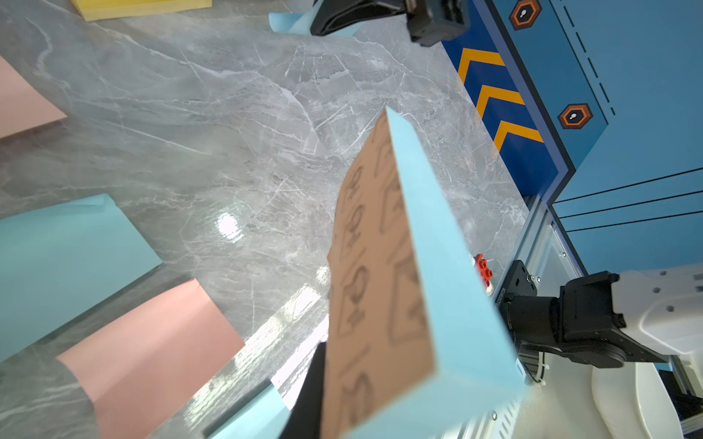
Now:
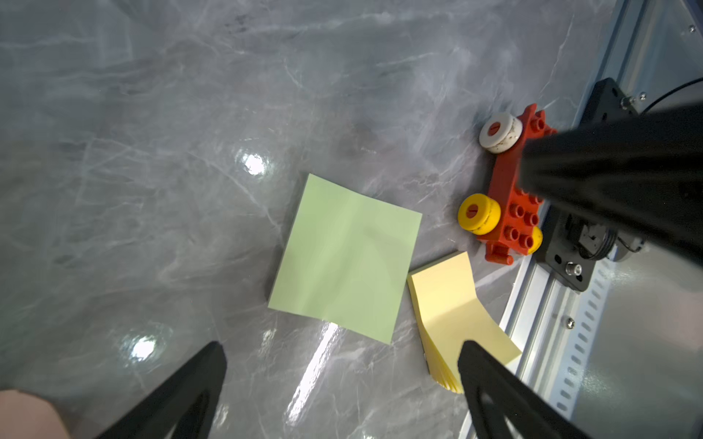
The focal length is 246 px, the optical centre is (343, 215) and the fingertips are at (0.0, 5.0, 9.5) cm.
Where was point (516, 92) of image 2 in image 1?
[473, 245]
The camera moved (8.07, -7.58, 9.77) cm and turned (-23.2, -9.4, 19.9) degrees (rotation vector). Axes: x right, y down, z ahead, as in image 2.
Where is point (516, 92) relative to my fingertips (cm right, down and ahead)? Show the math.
In image 1: (473, 245)
Lens distortion: small, but non-square pixels can throw off triangulation
Depth: about 22.0 cm
Right of the camera: about 15.5 cm
Down from the camera: about -10.3 cm
Offset = (right, down, depth) - fingertips = (15.5, -10.3, 22.0) - (0.0, 5.0, 9.5) = (15.5, -15.3, 12.5) cm
Is that point where the fingertips would close? no
